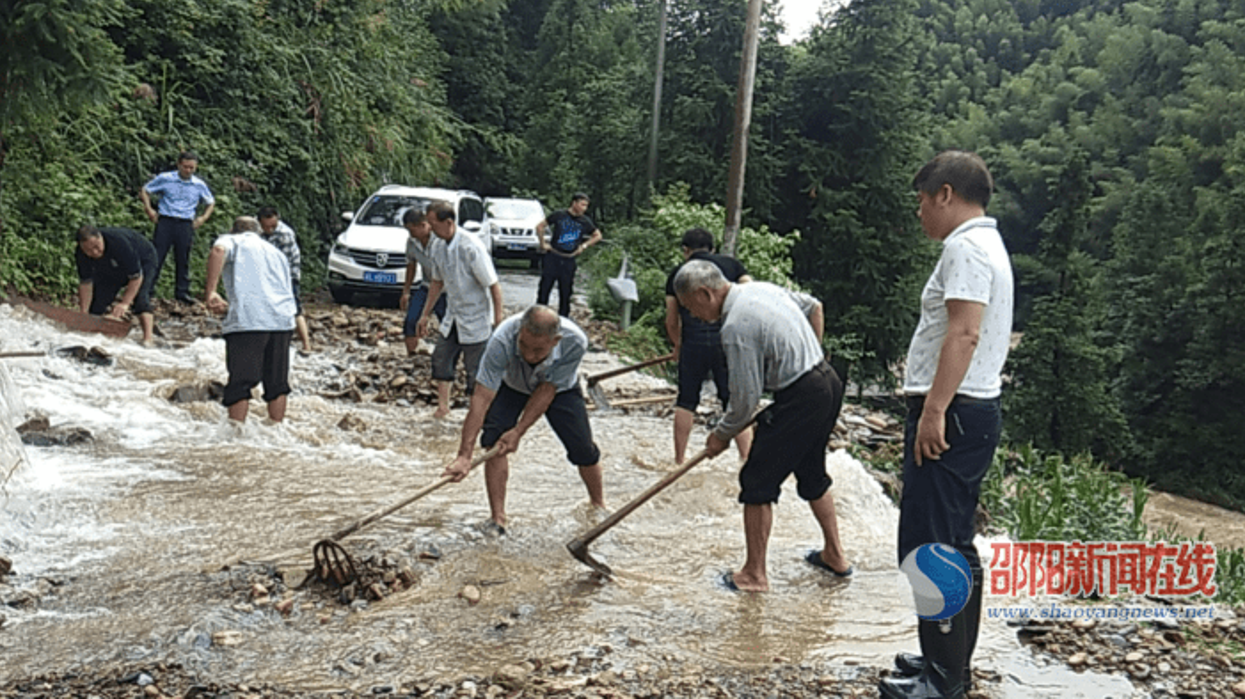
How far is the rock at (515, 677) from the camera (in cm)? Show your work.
Edge pixels: (493, 676), (532, 676)
Actual size: about 15.2 cm
Size in pixels = 532 - 493 = 39 px
Focal length: about 1130 px
Distance = focal length * actual size / size in pixels = 1130 * 15.2 / 39 = 440.4 cm
